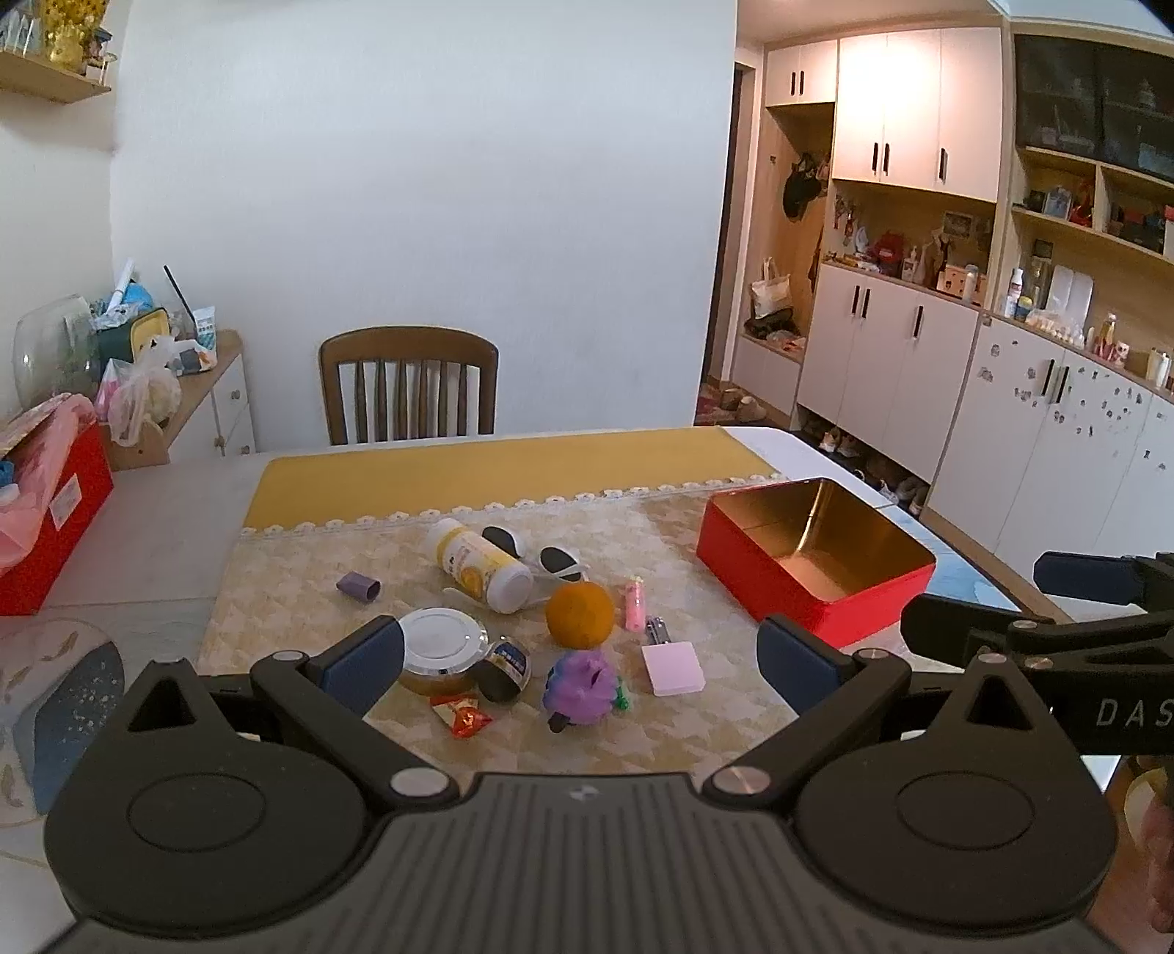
Suppose the picture is spun 180°: on which side of the purple cap at (352, 584) does the orange at (580, 610) land, right or left?

Left

To get the purple cap at (352, 584) sliding away from the purple horned figurine, which side of it do I hit, left or right, camera view?

Right

